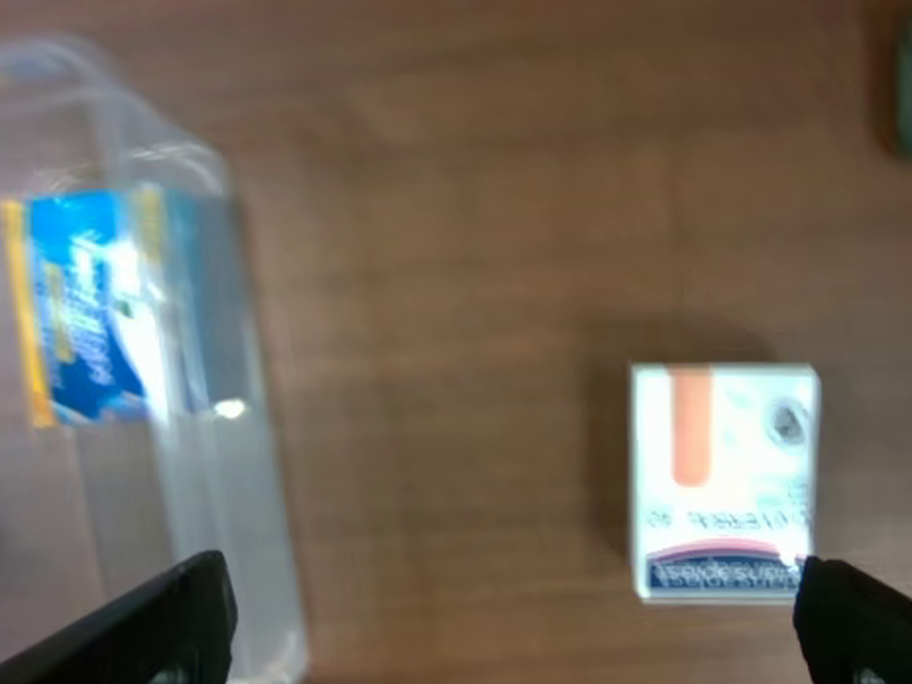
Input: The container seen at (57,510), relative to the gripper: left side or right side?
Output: left
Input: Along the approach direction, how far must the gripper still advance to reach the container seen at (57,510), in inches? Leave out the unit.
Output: 8.0
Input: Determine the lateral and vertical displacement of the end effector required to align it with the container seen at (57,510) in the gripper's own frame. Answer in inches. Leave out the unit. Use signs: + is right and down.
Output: (-10.2, 5.9)
